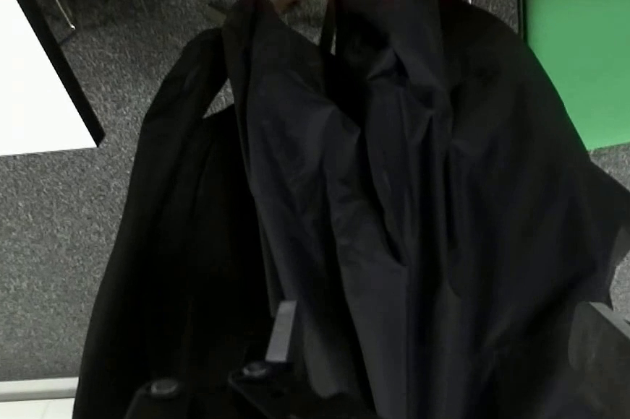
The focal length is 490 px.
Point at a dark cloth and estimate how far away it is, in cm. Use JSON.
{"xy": [439, 228], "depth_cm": 39.7}
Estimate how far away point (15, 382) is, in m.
2.467
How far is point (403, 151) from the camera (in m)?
0.441
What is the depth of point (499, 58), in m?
0.628
